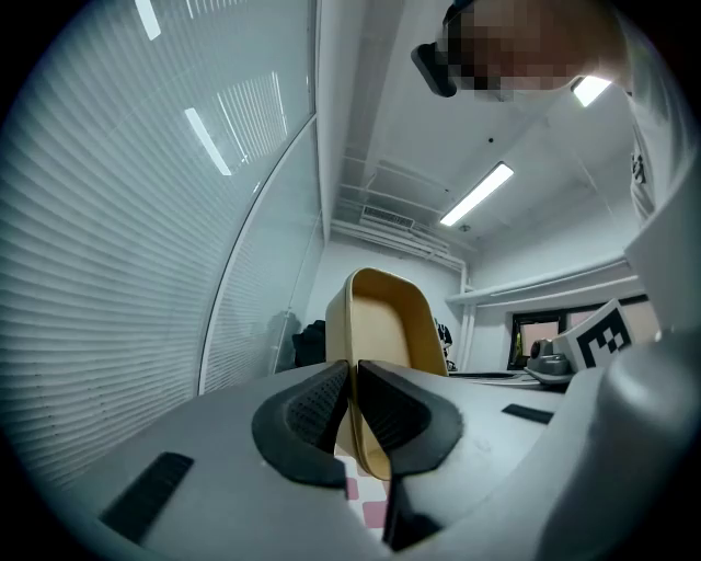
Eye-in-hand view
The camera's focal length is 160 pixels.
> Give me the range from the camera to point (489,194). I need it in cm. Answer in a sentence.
The camera sees point (489,194) at a depth of 137 centimetres.
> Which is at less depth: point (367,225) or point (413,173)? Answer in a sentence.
Out of point (367,225) and point (413,173), closest to the camera is point (413,173).
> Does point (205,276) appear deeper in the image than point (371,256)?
no
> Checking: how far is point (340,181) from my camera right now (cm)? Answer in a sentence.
The camera depth at point (340,181) is 235 centimetres.
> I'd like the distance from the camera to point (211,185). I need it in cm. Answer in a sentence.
Point (211,185) lies at roughly 37 centimetres from the camera.
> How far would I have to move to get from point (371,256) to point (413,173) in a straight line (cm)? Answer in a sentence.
A straight line from point (371,256) to point (413,173) would be 159 centimetres long.
